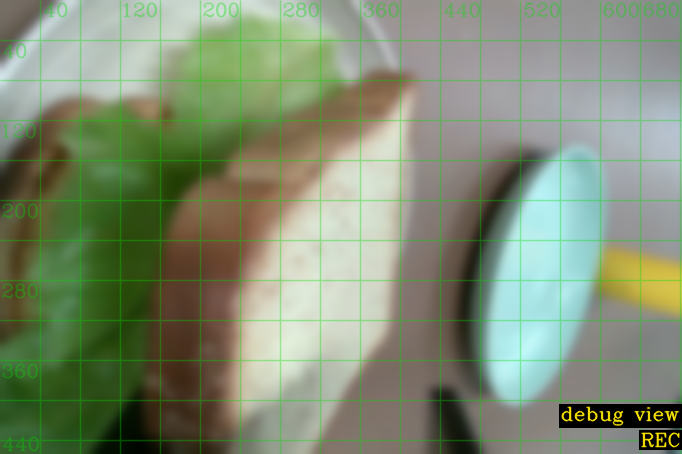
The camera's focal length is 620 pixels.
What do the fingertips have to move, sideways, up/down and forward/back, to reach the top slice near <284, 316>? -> 0.0 centimetres to the left, 3.7 centimetres up, 3.4 centimetres back.
